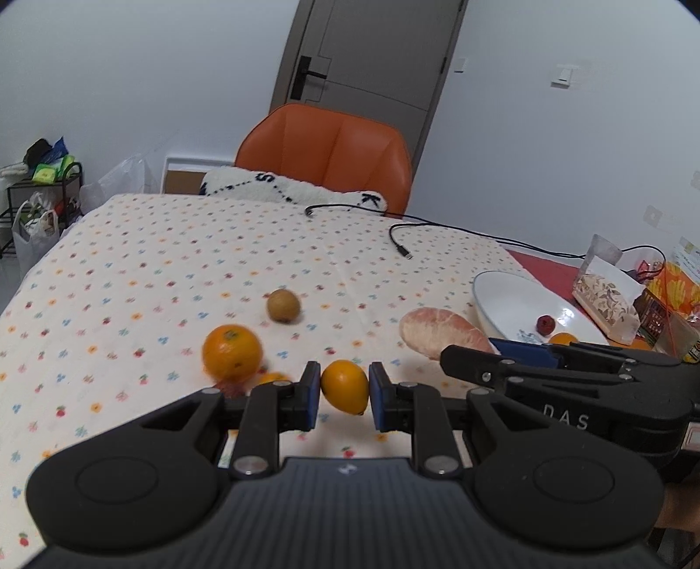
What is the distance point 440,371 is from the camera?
25.7 cm

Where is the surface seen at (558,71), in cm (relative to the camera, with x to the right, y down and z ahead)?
(80.9, -84.6, 82.7)

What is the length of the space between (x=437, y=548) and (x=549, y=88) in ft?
4.632

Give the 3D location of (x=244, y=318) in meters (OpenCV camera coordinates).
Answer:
(-0.083, 0.021, 0.253)

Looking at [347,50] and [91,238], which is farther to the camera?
[347,50]

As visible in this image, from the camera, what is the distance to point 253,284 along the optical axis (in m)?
0.296

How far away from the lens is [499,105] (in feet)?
3.811

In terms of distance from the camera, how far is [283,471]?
0.057 m

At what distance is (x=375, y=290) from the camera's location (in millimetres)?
341

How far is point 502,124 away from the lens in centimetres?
115.5

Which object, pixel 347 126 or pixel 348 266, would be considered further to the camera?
pixel 347 126

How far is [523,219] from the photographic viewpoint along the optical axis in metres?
1.092

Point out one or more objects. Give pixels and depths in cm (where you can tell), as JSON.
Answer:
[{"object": "orange chair", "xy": [328, 149], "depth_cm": 86.0}, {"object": "flowered tablecloth", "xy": [175, 272], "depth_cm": 27.8}, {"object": "segment", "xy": [442, 335], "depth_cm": 18.8}, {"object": "brown round fruit", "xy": [283, 305], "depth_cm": 25.3}, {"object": "black cable", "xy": [403, 250]}]

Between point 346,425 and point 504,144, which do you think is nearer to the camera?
point 346,425

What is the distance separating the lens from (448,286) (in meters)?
0.397

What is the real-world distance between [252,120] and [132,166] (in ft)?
2.080

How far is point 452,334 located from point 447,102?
1765mm

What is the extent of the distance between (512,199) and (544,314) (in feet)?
3.127
